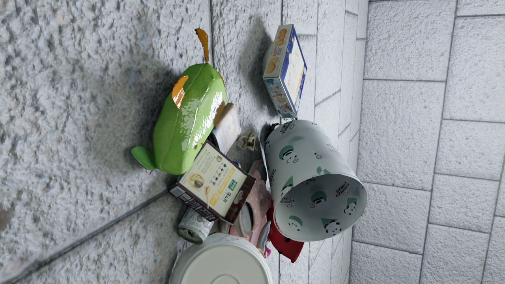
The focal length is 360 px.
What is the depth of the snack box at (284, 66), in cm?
97.4
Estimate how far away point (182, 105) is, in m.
0.559
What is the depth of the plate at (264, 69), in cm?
105.0
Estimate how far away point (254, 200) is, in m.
0.862
